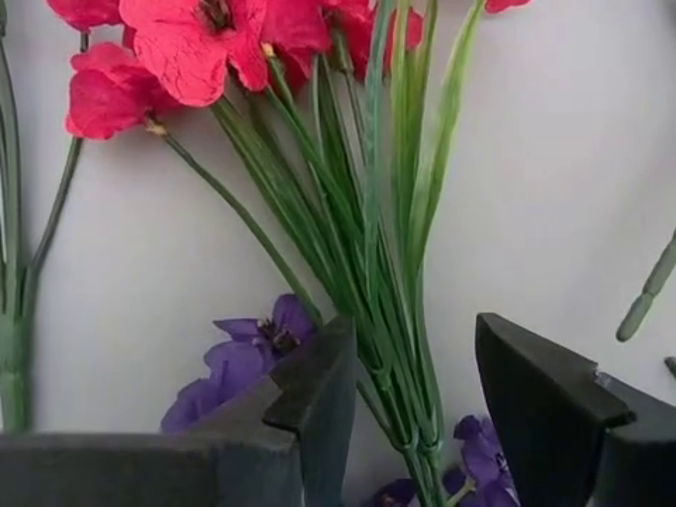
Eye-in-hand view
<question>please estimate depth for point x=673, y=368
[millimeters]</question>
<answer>154</answer>
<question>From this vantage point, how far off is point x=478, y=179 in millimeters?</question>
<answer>147</answer>
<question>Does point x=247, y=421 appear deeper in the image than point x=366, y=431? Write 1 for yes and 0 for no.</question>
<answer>0</answer>
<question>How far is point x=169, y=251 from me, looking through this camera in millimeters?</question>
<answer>133</answer>
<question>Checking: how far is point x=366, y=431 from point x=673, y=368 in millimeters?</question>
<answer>114</answer>
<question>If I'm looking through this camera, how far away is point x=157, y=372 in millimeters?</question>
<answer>131</answer>
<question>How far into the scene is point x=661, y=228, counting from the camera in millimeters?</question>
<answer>156</answer>
